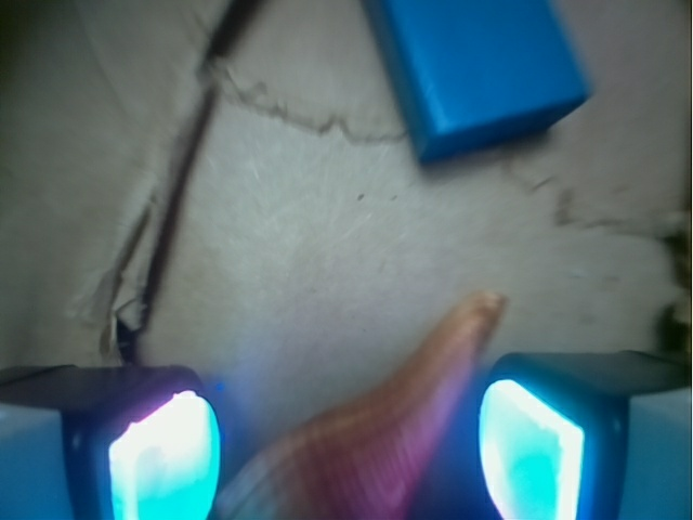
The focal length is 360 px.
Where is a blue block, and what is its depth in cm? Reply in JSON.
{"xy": [484, 70], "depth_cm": 5.7}
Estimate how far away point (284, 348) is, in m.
0.070
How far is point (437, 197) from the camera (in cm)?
7.1
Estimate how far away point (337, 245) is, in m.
0.071
